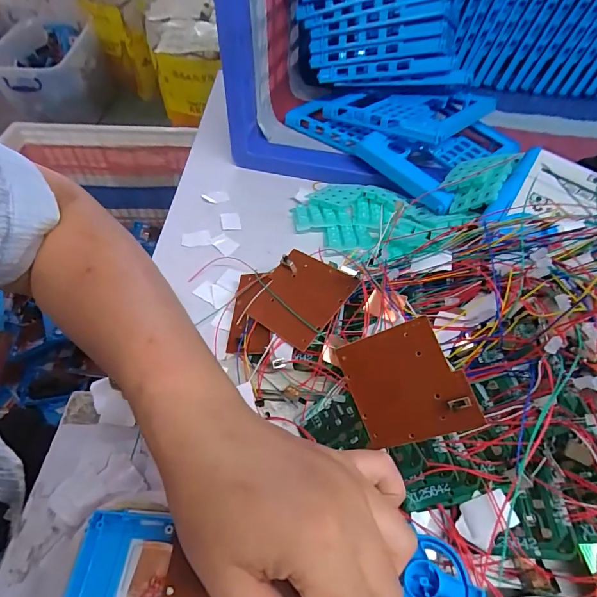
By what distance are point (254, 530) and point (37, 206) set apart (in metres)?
0.232

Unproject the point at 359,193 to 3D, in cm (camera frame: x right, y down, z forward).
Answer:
(6.9, -12.1, 44.6)

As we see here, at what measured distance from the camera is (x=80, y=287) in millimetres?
246

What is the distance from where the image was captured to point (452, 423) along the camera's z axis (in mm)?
239

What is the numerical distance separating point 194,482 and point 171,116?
1639 millimetres

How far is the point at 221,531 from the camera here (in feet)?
0.520

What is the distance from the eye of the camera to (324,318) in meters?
0.294

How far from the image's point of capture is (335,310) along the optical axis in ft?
0.972

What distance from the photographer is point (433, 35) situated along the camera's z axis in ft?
1.480

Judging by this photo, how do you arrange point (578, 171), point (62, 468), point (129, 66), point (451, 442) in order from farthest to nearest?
point (129, 66) > point (578, 171) > point (62, 468) > point (451, 442)

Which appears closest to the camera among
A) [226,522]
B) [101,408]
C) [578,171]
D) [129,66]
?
[226,522]

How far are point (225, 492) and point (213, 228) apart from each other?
0.305m

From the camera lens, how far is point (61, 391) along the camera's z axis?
2.831ft

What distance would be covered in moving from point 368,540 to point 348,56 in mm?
532

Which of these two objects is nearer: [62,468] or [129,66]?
[62,468]

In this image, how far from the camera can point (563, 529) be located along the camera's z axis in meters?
0.223

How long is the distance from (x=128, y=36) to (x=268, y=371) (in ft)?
6.125

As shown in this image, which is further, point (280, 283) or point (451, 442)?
point (280, 283)

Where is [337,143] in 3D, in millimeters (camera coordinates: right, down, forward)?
(50, -196, 492)

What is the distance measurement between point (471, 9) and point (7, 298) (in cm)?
116.5

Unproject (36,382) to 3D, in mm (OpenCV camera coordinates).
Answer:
(-591, 190, 878)

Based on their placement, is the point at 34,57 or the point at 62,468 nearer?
the point at 62,468

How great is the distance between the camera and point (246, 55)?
417 millimetres
